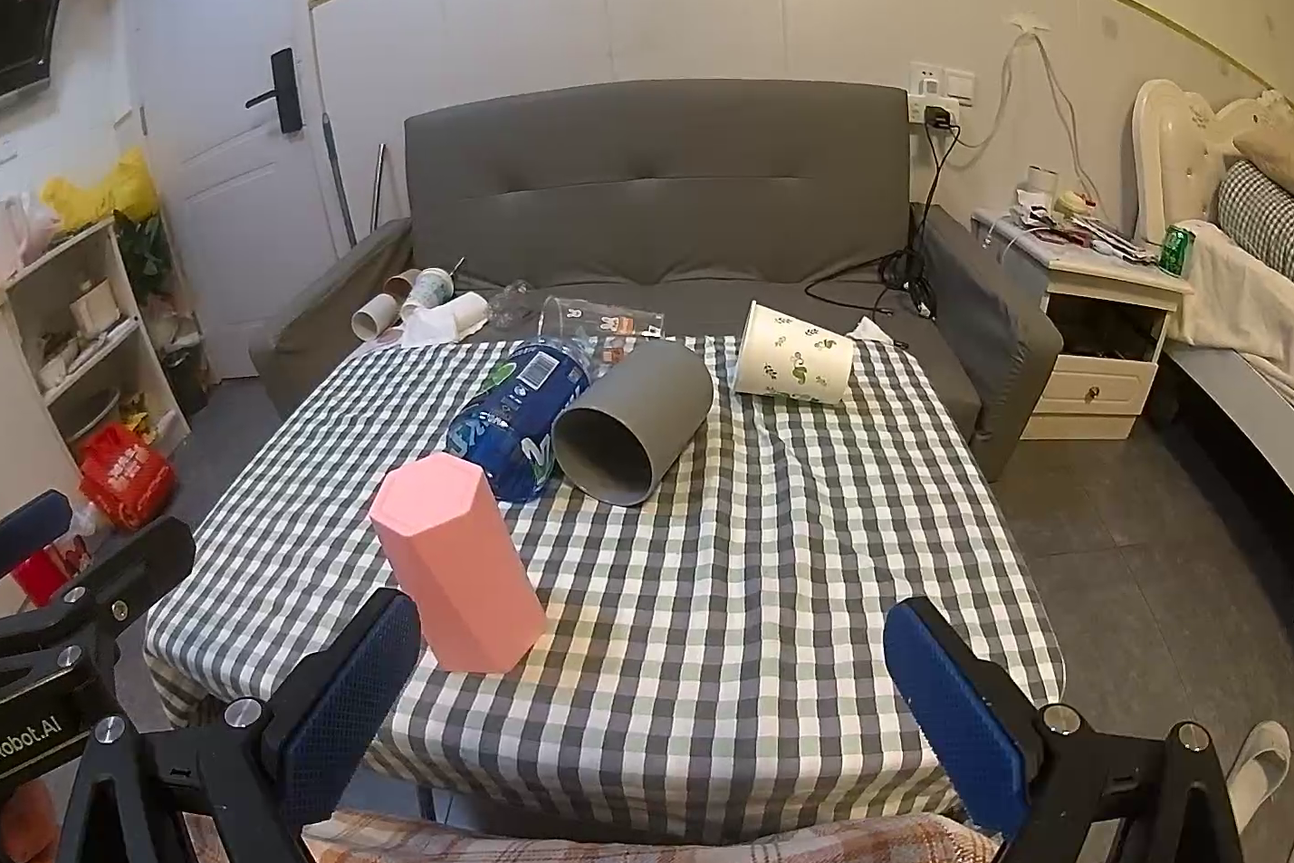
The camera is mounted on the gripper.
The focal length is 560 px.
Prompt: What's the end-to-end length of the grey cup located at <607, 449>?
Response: approximately 0.114 metres

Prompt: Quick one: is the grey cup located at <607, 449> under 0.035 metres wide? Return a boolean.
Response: false

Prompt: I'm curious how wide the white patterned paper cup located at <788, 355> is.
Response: approximately 0.057 metres

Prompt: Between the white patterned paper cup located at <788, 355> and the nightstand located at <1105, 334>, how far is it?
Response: approximately 1.346 metres

